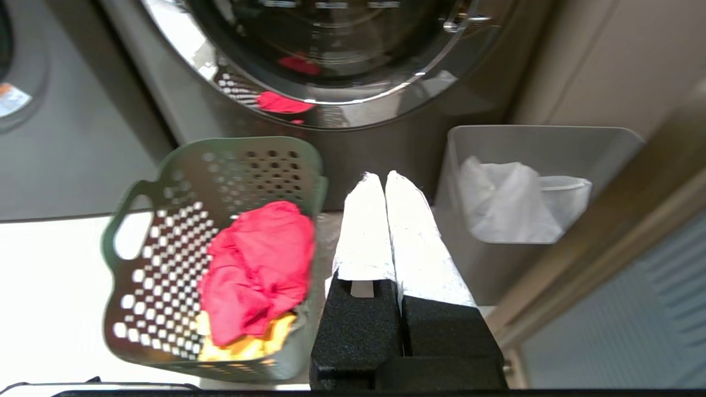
Can you tell how far the spot at (352, 53) is from the camera (centimetres)?
Answer:
About 57.5 centimeters.
how far is the spot at (290, 249) from the spot at (516, 375) in real life
Report lengths in centimetres.
Answer:
approx 44.6 centimeters
How far away does the spot at (516, 375) sit from the point where this was shot (centimetres)?
Answer:
About 59.3 centimeters.
Checking: how far is the spot at (178, 275) from my camera right now (centimetres)?
Answer:
It's 64.3 centimeters away.
